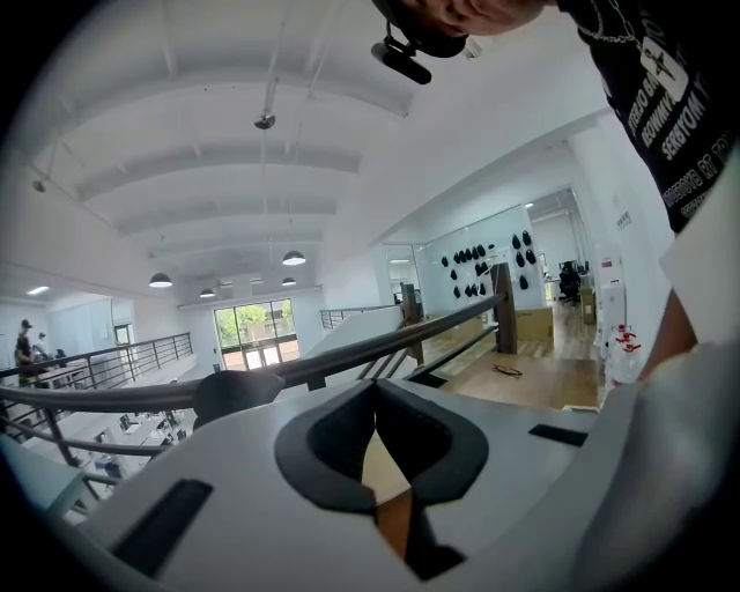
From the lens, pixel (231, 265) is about 4.72 meters away.
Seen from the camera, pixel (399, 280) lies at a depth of 4.42 meters.
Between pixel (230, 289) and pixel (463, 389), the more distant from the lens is pixel (230, 289).
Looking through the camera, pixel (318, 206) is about 3.96 meters away.
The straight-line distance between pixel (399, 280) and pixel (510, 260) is 2.53 meters.
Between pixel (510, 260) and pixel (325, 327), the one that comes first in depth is pixel (510, 260).
